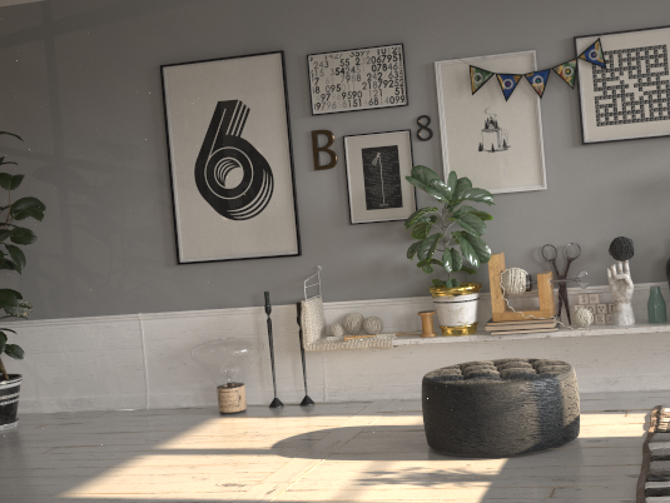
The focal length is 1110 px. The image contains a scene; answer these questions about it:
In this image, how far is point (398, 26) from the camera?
6.42 meters

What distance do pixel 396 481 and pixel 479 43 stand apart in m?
2.75

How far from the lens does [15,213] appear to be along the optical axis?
6565mm

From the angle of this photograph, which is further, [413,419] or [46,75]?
[46,75]

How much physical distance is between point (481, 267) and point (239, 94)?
5.91ft

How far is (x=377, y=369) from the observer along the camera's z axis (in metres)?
6.60

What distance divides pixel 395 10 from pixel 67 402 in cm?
325

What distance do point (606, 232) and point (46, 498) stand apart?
323cm

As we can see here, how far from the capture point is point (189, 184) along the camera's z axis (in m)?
6.88

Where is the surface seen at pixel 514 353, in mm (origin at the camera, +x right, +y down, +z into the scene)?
(1030, 586, 6335)

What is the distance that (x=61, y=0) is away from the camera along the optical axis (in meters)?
7.10

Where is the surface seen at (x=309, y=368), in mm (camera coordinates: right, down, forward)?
(-148, 705, 6735)

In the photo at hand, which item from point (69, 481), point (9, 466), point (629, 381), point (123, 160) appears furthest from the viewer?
point (123, 160)

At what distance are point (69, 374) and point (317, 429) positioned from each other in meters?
2.11

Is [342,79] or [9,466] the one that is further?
[342,79]

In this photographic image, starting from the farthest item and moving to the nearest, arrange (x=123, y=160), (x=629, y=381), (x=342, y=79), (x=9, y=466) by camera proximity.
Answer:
(x=123, y=160), (x=342, y=79), (x=629, y=381), (x=9, y=466)

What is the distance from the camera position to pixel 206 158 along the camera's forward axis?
6.83 m

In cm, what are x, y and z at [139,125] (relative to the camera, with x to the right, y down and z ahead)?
(-121, -79, 698)

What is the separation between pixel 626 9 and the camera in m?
6.01

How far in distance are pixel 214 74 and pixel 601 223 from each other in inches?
98.2

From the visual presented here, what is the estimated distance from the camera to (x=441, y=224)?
6.42m

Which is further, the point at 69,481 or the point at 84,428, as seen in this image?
the point at 84,428

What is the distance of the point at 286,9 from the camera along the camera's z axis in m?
6.63
